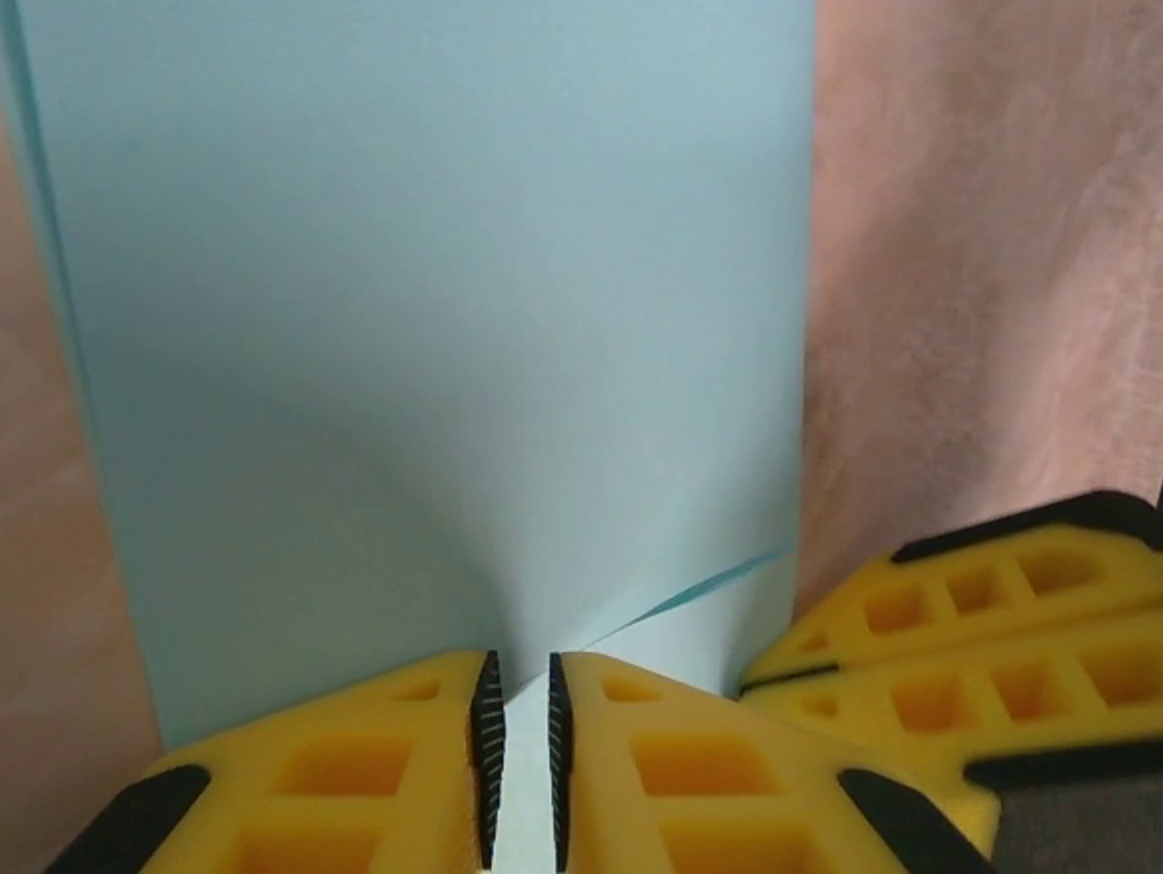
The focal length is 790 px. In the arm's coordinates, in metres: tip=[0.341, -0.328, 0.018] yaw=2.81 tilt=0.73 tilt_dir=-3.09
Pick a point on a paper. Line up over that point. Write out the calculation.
Paper: pixel (422, 205)
Where the gripper would land: (501, 674)
Offset right in the image: about -0.011 m
Offset up in the image: about 0.056 m
Image right, in the arm's axes = (cos(yaw), sin(yaw)) = (cos(2.81), sin(2.81)) = (-0.946, 0.326)
Image up, in the arm's axes = (-sin(yaw), cos(yaw)) = (-0.326, -0.946)
Move = offset right * image right + offset up * image up = -0.011 * (-0.946, 0.326) + 0.056 * (-0.326, -0.946) = (-0.008, -0.057) m
Target = tip + move = (0.341, -0.328) + (-0.008, -0.057) = (0.333, -0.385) m
Distance to move = sqrt((-0.008)^2 + (-0.057)^2) = 0.058 m
Lined up before moving (within 0.02 m)? 0.058 >= 0.02, so no
